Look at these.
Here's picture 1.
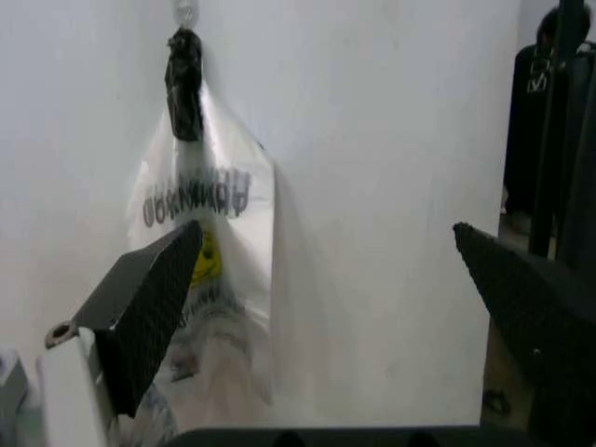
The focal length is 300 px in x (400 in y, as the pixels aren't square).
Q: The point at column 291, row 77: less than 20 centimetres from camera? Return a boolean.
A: False
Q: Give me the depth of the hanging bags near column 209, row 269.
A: 54 centimetres.
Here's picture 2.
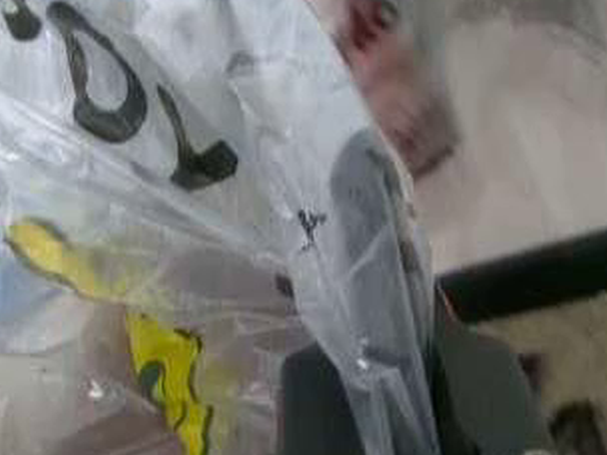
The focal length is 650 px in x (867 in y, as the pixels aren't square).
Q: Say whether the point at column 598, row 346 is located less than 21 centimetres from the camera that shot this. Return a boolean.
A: False
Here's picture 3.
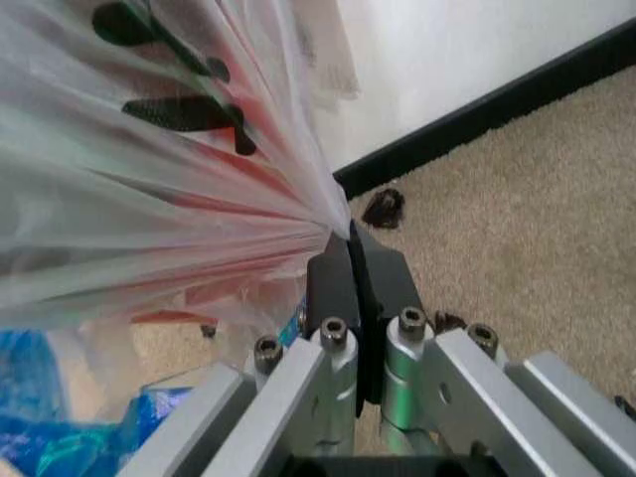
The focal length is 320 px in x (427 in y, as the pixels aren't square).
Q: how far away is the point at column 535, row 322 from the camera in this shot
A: 34 centimetres.
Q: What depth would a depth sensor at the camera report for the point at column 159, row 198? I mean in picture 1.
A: 48 centimetres.
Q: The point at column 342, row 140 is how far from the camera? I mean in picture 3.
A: 49 centimetres.
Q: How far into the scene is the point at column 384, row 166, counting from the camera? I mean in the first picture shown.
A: 50 centimetres.
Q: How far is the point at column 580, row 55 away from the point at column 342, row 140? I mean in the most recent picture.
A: 33 centimetres.
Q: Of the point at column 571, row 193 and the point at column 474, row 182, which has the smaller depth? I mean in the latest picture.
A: The point at column 571, row 193.
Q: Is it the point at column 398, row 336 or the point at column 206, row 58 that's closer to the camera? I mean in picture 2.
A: The point at column 398, row 336.
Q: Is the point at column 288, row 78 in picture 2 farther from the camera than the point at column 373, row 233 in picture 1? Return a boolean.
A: False
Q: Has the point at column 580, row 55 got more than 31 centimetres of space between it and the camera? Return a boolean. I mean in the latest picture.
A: True
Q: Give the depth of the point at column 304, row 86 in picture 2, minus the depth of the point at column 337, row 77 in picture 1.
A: -37 centimetres.
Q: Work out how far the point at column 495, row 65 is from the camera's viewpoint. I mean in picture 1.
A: 47 centimetres.
